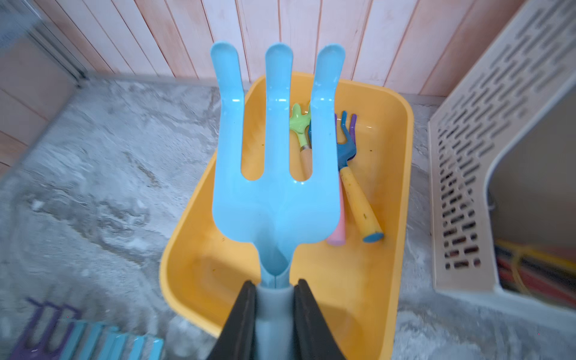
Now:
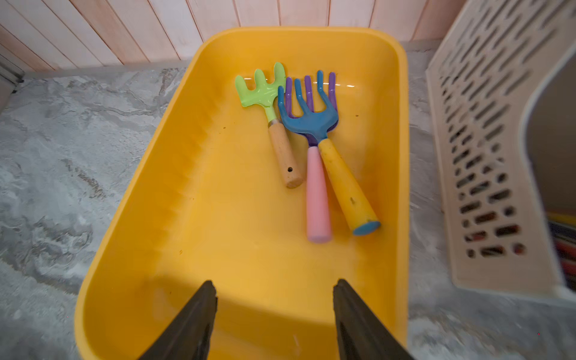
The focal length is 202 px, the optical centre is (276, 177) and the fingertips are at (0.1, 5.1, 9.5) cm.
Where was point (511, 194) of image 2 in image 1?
[476, 225]
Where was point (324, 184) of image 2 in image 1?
[342, 201]
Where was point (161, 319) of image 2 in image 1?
[209, 288]
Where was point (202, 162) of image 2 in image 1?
[245, 171]
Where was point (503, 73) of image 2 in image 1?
[479, 140]
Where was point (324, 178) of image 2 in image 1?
[342, 197]
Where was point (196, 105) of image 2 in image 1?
[248, 126]
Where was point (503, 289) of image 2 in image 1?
[465, 291]
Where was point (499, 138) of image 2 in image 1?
[472, 185]
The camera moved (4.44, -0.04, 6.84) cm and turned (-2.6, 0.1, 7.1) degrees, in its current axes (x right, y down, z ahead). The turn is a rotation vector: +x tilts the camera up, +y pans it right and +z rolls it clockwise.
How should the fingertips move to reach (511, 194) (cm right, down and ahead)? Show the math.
Same point in image 1: (476, 225)
Lens distortion: small
With the camera's turn undone = (476, 225) rotated by (2.6, -0.1, -7.1) degrees = (478, 191)
Disparity in x = 478 - 511 = -33 px
Pixels from centre = 478 - 276 = 202 px
Depth = (focal length × move right - pixels from centre × move ahead) / disparity = (202 × 4.44 - 202 × 6.84) / (-33) = (896.88 - 1381.68) / (-33) = -484.8 / (-33) = 14.7 cm
Right of the camera ≈ 17.2 cm
Down from the camera ≈ 1.1 cm
From the fingertips = (right, down, depth) - fingertips = (17.2, 1.1, 14.7) - (0.1, 5.1, 9.5) = (17.1, -4.0, 5.2) cm
Between the fingers? no
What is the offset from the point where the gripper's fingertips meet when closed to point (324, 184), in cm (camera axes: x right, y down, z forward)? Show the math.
Same point in image 1: (342, 201)
Lens distortion: small
With the camera's turn undone = (342, 201) rotated by (2.6, -0.1, -7.1) degrees = (343, 183)
Disparity in x = 343 - 324 = 19 px
Pixels from centre = 343 - 276 = 67 px
Depth = (focal length × move right - pixels from centre × move ahead) / disparity = (202 × 4.44 - 67 × 6.84) / 19 = (896.88 - 458.28) / 19 = 438.6 / 19 = 23.1 cm
Right of the camera = (x - centre x) × depth / focal length = (324 - 276) × 23.1 / 202 = 5.5 cm
Down from the camera = (y - centre y) × depth / focal length = (184 - 177) × 23.1 / 202 = 0.8 cm
From the fingertips = (right, down, depth) - fingertips = (5.5, 0.8, 23.1) - (0.1, 5.1, 9.5) = (5.4, -4.3, 13.6) cm
Between the fingers? no
